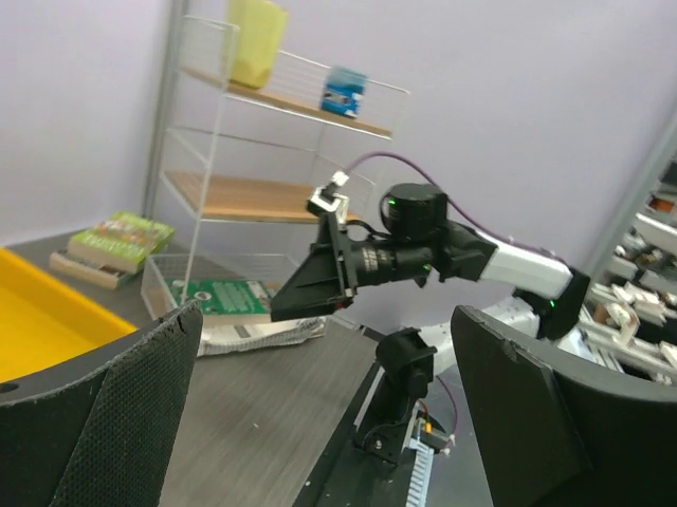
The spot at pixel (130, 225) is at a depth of 90.2 cm.
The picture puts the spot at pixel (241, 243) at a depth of 103.2 cm.
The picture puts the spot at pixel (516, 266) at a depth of 58.1 cm.
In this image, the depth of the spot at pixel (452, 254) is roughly 50.9 cm.
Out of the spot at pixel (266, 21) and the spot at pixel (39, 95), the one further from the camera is the spot at pixel (39, 95).
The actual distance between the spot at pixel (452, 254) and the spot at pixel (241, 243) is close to 64.7 cm.
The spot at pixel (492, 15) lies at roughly 75.2 cm from the camera.
